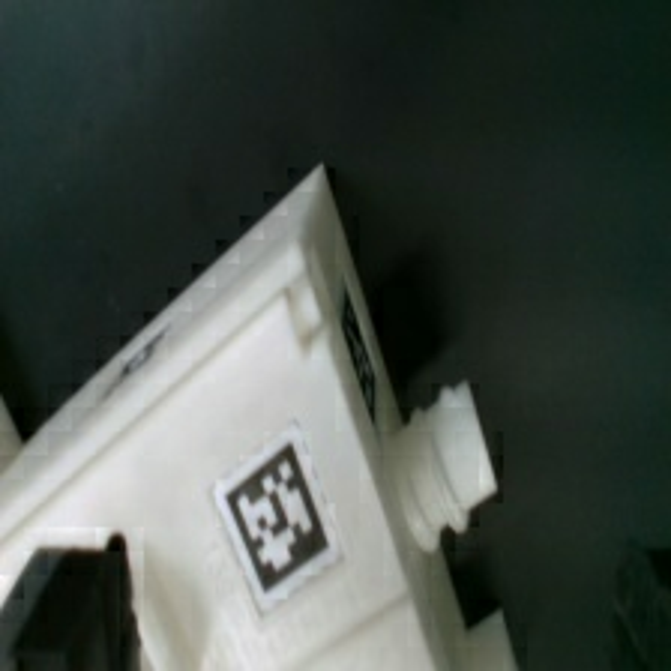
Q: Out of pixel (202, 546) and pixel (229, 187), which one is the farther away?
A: Of pixel (202, 546) and pixel (229, 187), the one with the larger depth is pixel (229, 187).
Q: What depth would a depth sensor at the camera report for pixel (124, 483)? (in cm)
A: Pixel (124, 483) is at a depth of 12.3 centimeters.
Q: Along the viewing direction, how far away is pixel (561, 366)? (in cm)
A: As far as I can tell, pixel (561, 366) is 17.0 centimeters from the camera.
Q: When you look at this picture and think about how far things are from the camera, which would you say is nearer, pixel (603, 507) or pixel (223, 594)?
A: Of pixel (223, 594) and pixel (603, 507), the one nearer the lens is pixel (223, 594).
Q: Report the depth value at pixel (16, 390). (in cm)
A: Pixel (16, 390) lies at roughly 18.5 centimeters from the camera.
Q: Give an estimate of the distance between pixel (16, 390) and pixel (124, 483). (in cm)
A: Straight-line distance, pixel (16, 390) to pixel (124, 483): 9.4 centimeters.
